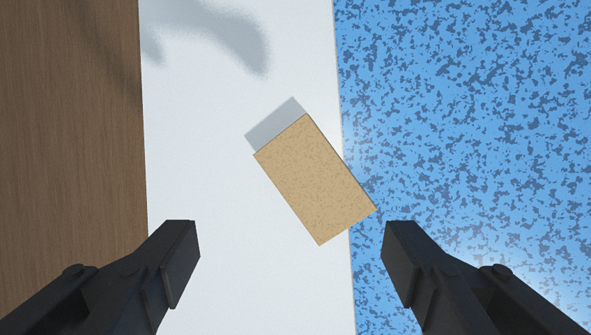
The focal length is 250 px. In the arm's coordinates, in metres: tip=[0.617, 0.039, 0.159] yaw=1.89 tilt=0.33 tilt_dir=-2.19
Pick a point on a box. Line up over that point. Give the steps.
Box: pixel (314, 180)
Where the gripper would land: (317, 185)
Error right in the image ≈ -0.003 m
Error up in the image ≈ 0.005 m
Image right, in the arm's axes = (cos(yaw), sin(yaw)) = (cos(1.89), sin(1.89)) = (-0.314, 0.949)
Image up, in the arm's axes = (-sin(yaw), cos(yaw)) = (-0.949, -0.314)
Move = error right × image right + error up × image up = -0.003 × (-0.314, 0.949) + 0.005 × (-0.949, -0.314) = (-0.004, -0.004) m
Target = tip + move = (0.617, 0.039) + (-0.004, -0.004) = (0.613, 0.035) m
Length of the move = √((-0.004)² + (-0.004)²) = 0.006 m
Lined up to begin with (within 0.02 m)? 0.006 < 0.02, so yes
